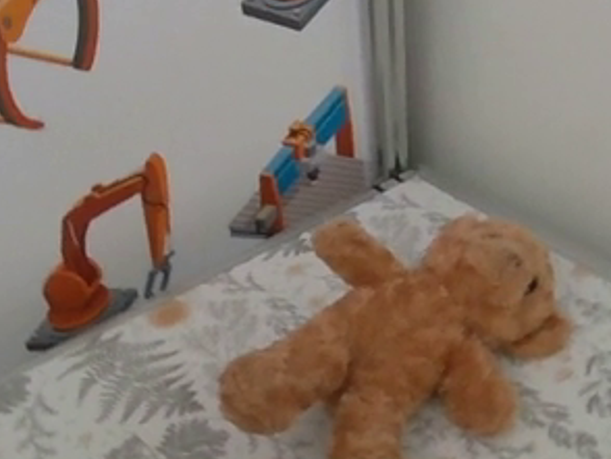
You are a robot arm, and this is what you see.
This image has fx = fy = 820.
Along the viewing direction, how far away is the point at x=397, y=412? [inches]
23.1 in
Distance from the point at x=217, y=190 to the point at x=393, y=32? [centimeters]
25.9 cm
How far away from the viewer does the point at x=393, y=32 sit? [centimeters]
91.9 cm
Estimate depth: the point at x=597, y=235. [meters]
0.823 m
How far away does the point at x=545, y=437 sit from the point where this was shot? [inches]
23.9 in
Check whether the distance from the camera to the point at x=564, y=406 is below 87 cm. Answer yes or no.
yes
